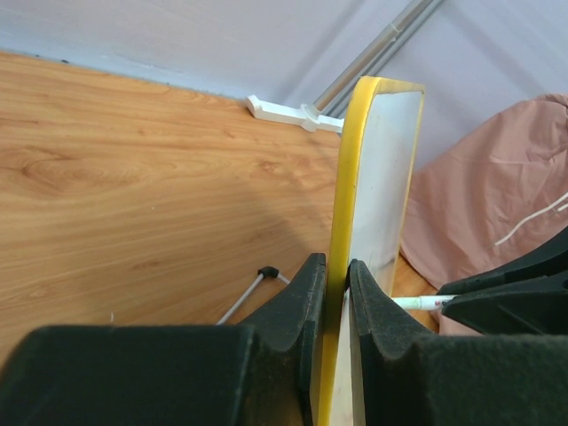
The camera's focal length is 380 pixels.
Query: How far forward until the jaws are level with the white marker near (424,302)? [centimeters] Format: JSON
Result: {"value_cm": 4.3}
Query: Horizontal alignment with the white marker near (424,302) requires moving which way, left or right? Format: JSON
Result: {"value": "right"}
